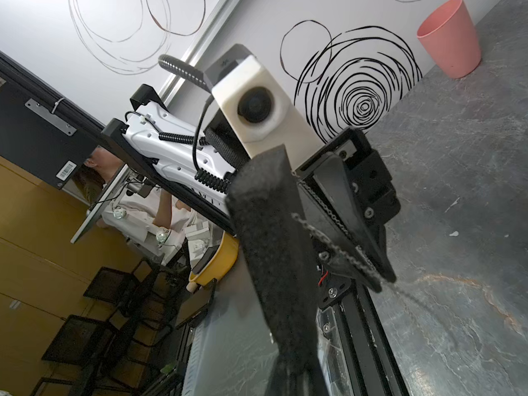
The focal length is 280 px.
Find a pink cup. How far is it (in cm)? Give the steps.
Pixel: (446, 33)
Opposite edges: (434, 10), (474, 69)
Span in the image = sqrt((474 - 434)**2 + (69 - 10)**2) = 71 px
Actual span ~ 11.9 cm
Distance from the camera = focal length * actual span / span in the image = 280 * 11.9 / 71 = 46.9 cm
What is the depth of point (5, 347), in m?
2.414
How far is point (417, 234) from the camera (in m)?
0.396
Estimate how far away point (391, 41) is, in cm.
63.8
